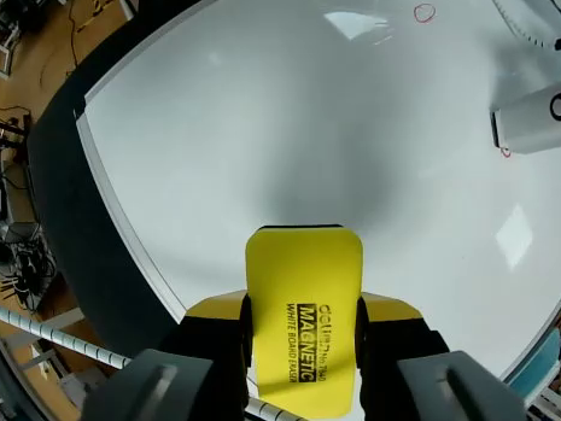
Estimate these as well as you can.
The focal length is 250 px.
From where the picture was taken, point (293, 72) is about 7.5in away.
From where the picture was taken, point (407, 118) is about 7.3in away.
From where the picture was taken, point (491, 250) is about 7.1in away.
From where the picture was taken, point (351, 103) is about 7.4in away.
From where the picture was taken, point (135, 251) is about 8.0in away.
